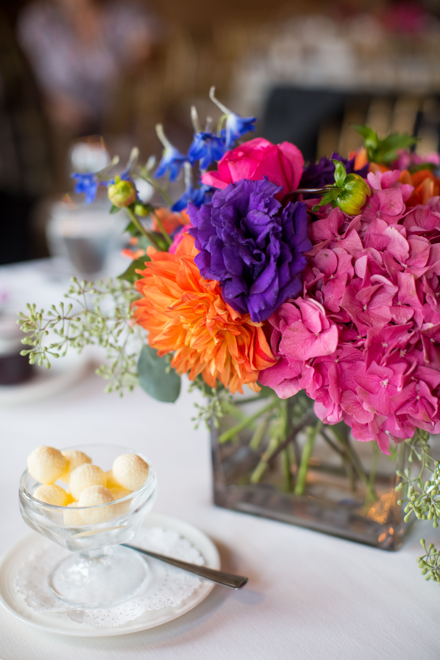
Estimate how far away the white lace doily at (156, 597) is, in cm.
39.9
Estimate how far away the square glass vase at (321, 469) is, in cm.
48.0
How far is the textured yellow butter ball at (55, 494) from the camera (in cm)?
37.6
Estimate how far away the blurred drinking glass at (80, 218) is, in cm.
92.1
